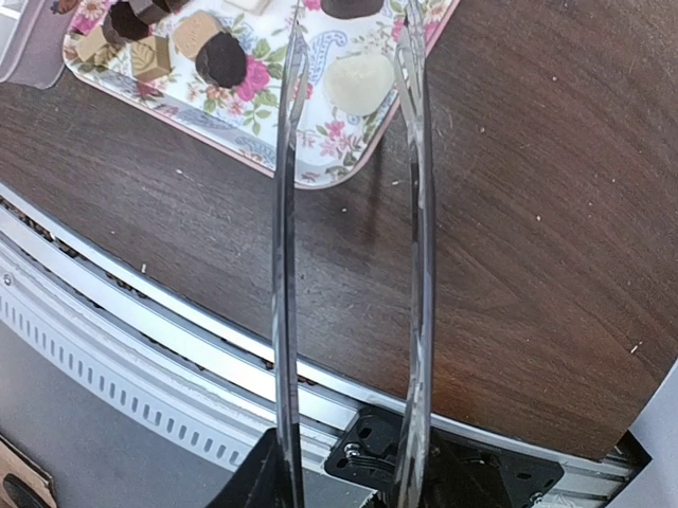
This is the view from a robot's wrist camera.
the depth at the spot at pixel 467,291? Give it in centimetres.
20.3 centimetres.
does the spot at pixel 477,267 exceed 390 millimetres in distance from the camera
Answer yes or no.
No.
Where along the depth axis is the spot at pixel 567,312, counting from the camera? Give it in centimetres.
20.4 centimetres.
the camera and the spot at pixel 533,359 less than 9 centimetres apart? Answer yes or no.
No.
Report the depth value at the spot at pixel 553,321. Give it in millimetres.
206 millimetres.
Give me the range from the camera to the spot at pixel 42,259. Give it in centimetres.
21.2 centimetres.
